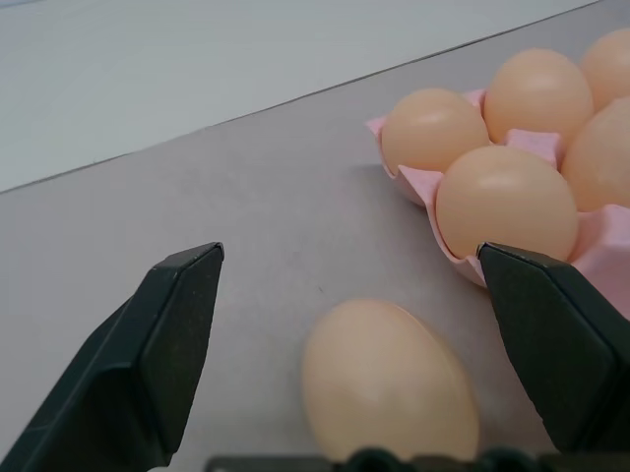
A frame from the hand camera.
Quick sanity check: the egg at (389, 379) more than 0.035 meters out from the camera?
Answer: Yes
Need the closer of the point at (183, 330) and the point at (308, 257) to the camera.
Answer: The point at (183, 330)
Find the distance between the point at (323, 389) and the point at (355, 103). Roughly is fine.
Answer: 0.18 meters
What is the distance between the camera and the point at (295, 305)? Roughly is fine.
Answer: 0.13 meters
